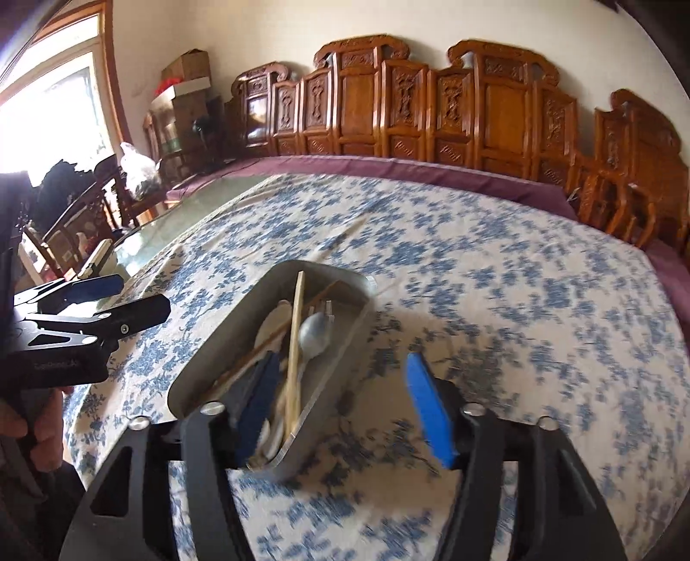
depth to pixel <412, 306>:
29.7 centimetres
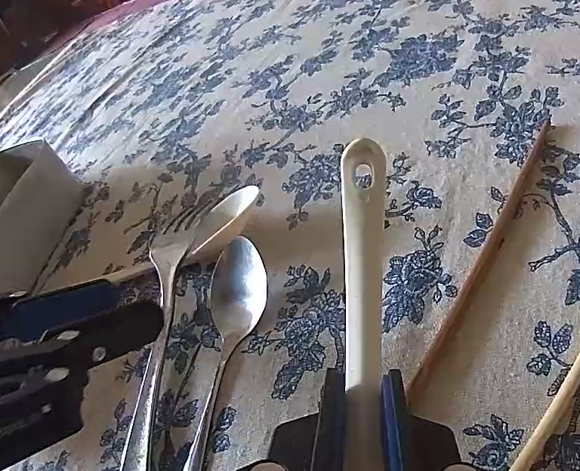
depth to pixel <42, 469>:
18.9 centimetres
